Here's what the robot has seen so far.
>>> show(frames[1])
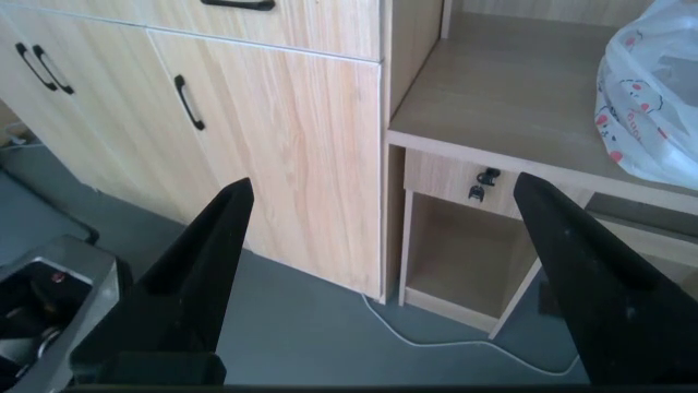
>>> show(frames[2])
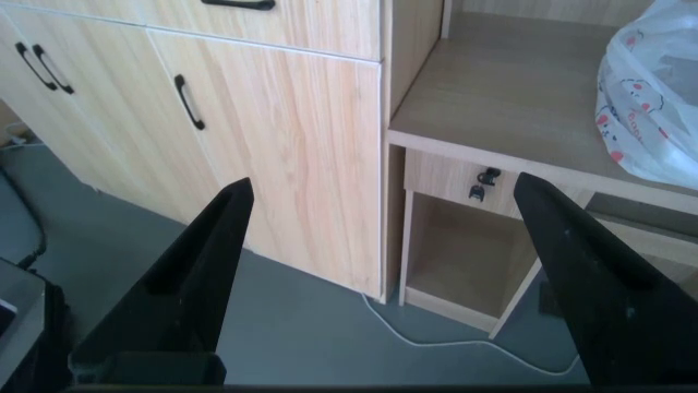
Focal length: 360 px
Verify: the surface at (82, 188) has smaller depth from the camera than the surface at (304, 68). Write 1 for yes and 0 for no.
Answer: 0
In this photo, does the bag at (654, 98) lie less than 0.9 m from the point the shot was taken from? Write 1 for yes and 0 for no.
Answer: 1
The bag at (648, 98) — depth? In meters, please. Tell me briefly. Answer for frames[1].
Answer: Roughly 0.458 m from the viewpoint.
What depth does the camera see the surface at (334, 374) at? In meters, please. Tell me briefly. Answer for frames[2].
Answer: Around 0.981 m.
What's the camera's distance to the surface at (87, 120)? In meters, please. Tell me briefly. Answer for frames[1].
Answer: It's 0.935 m away.
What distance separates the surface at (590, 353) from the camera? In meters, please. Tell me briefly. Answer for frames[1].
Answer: About 0.091 m.
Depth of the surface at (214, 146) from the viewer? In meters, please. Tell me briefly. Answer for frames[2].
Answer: 0.784 m.
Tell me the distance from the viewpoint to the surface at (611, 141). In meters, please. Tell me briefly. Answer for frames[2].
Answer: 0.498 m or so.
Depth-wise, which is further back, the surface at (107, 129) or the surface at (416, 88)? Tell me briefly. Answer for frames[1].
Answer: I think the surface at (107, 129).
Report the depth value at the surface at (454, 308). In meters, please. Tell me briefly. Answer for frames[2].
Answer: It's 0.992 m away.
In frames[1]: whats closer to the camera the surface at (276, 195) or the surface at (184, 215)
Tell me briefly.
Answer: I'd say the surface at (276, 195).
